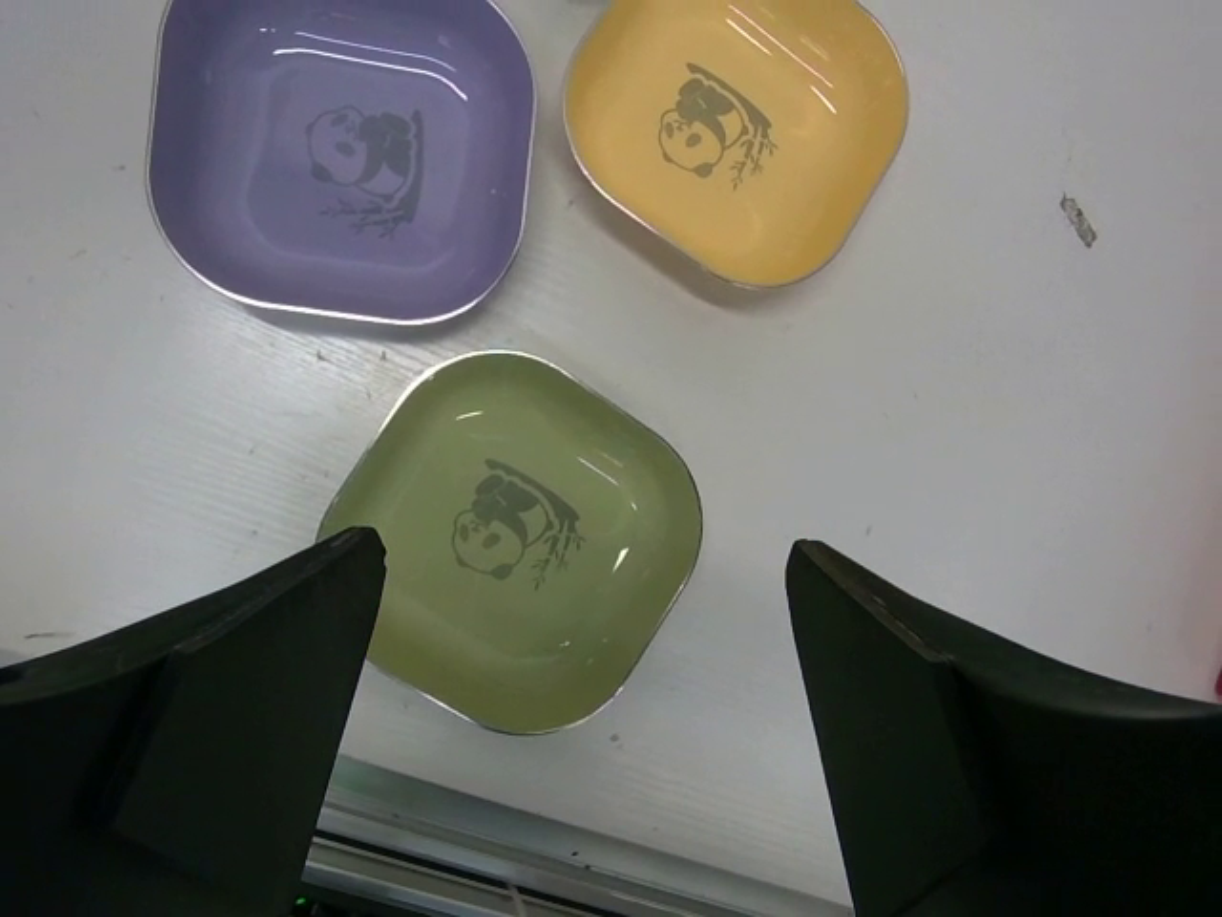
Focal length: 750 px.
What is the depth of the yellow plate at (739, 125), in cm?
34.4
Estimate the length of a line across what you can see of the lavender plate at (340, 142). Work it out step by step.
Physical size ≈ 14.3 cm
Edges: (149, 162), (527, 162)
Size in pixels = 527 - 149 = 378 px
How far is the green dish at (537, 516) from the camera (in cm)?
31.3
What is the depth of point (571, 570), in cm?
34.7
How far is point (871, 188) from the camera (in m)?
0.337
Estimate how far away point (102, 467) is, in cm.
30.8
